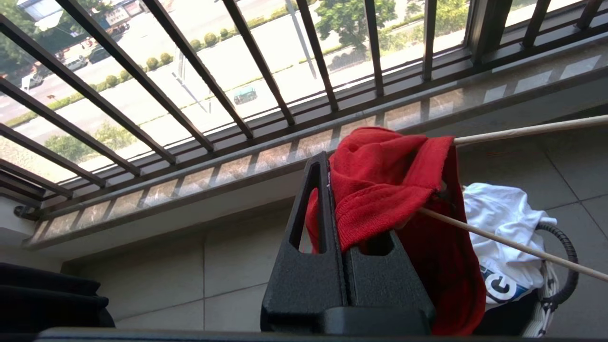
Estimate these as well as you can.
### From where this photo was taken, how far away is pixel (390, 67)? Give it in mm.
824

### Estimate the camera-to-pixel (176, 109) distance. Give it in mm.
761

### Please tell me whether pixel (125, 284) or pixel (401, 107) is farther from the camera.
pixel (125, 284)

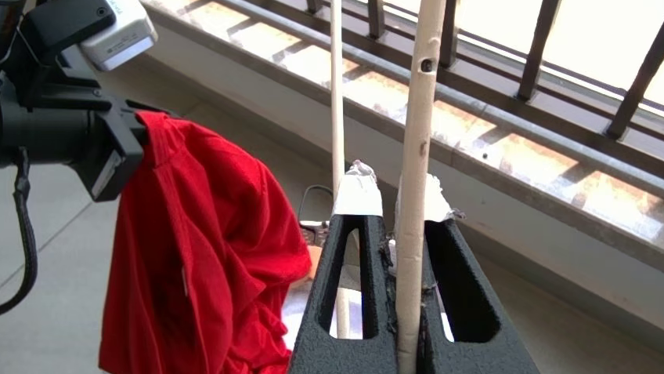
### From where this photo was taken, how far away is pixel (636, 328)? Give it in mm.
796

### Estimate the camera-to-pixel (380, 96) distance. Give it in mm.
820

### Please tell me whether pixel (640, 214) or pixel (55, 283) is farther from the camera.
pixel (55, 283)

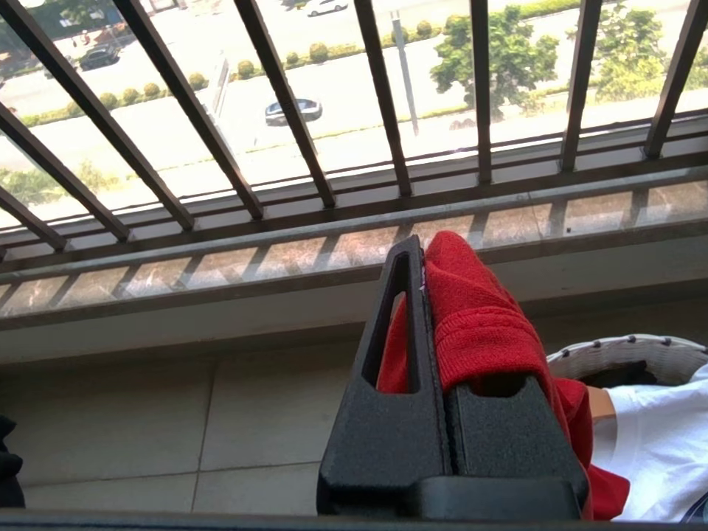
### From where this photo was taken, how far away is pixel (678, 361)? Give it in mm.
541

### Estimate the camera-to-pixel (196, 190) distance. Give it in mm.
840

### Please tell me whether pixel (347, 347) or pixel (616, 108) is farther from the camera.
pixel (347, 347)

